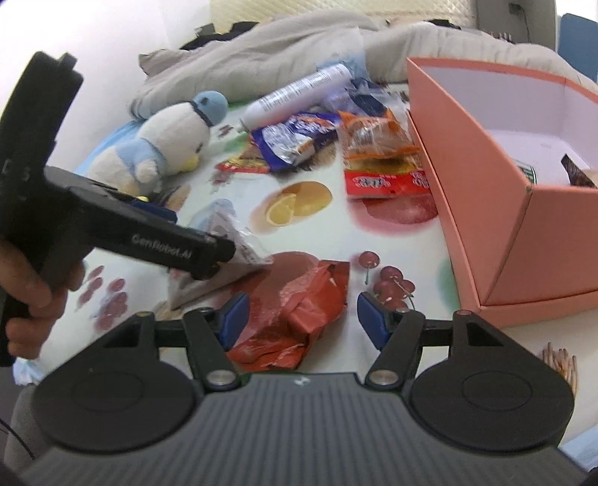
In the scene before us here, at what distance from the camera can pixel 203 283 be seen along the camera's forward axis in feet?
0.721

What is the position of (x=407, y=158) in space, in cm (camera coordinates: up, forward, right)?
(9.3, 33.1, 13.4)

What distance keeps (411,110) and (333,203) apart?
20.0 cm

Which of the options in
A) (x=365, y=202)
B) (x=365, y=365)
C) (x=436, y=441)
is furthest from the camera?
(x=365, y=202)

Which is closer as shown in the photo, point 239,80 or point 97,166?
point 97,166

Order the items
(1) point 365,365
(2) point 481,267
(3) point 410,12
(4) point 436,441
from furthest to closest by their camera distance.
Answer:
(3) point 410,12 > (1) point 365,365 > (2) point 481,267 > (4) point 436,441

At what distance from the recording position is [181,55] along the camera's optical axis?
35.22 inches

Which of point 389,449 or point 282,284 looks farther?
point 282,284

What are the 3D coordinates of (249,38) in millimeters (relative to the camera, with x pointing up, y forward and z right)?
(530, 620, -148)

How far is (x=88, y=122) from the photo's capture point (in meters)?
1.100

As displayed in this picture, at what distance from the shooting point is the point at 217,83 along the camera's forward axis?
2.014 feet

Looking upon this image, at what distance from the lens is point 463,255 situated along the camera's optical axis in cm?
17.3

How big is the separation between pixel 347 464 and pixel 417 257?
20.9 cm

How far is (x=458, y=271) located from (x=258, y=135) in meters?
0.317

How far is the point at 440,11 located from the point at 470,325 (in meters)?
2.016

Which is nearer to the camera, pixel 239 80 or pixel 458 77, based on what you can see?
pixel 458 77

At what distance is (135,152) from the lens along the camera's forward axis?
331 mm

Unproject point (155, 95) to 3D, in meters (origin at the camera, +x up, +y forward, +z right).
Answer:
(0.409, 0.679, -0.445)

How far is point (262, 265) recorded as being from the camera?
9.39 inches

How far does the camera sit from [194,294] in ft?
0.721

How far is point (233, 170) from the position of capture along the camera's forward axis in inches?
15.42

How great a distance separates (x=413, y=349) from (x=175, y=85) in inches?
32.09

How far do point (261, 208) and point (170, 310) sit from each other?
0.150 metres
